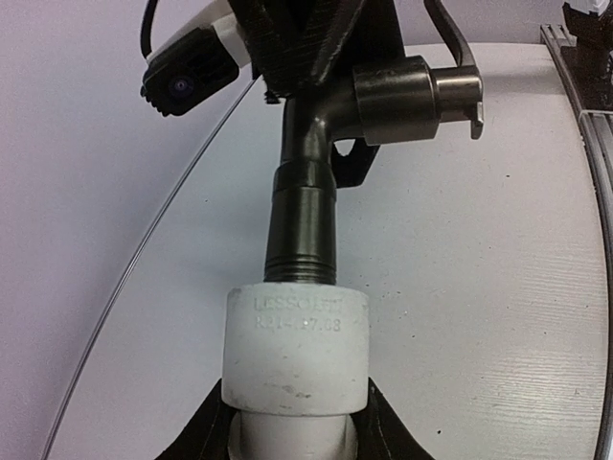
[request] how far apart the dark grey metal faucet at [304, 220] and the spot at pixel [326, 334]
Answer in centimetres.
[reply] ~3 cm.
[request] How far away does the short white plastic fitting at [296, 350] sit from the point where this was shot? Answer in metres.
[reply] ~0.06 m.
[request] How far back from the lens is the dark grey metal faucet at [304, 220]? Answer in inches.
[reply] ~3 in.
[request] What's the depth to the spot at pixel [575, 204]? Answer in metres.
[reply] ~0.29 m.
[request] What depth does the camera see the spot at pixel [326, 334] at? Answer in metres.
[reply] ~0.07 m.
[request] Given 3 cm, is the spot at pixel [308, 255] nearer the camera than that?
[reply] No.
